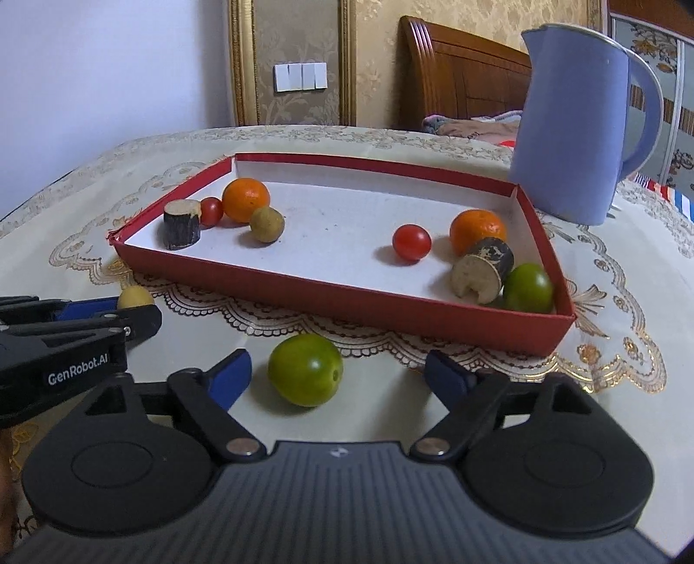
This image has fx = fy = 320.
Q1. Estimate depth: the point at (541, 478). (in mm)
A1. approx. 40mm

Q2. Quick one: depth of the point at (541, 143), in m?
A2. approx. 0.297m

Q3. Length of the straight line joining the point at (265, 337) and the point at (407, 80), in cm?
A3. approx. 122.3cm

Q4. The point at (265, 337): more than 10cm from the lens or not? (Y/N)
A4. Y

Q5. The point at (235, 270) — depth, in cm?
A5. approx. 18.0cm

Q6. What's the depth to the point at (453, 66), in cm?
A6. approx. 104.6cm

